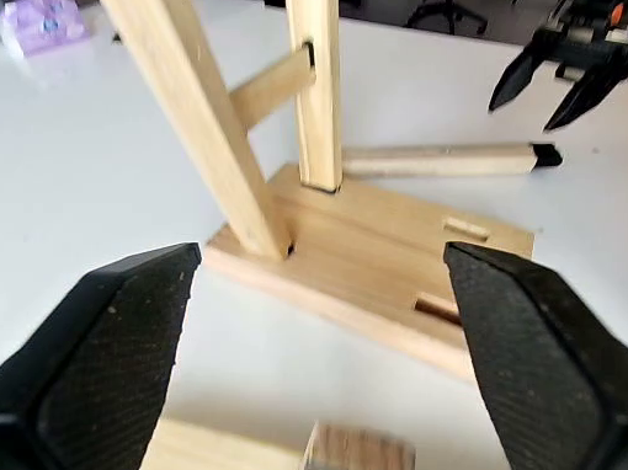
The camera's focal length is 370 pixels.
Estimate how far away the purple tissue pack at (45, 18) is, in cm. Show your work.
Real size ≈ 13.7 cm
Opposite edges: (1, 38), (77, 5)
Size in the image = √((77 - 1)² + (38 - 5)²) = 83 px
Depth = focal length × real size / size in the image = 370 × 13.7 / 83 = 61.1 cm
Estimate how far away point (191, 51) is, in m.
0.169
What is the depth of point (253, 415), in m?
0.224
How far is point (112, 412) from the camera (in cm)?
6.0
